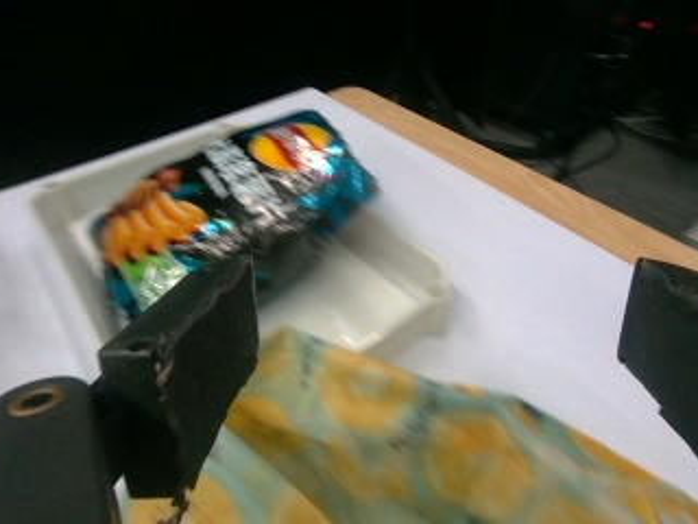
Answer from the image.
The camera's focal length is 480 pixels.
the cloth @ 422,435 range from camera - 216 millimeters
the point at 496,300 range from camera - 344 millimeters
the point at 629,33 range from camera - 1559 millimeters
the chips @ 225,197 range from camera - 324 millimeters
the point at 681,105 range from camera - 1539 millimeters
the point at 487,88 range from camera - 1411 millimeters
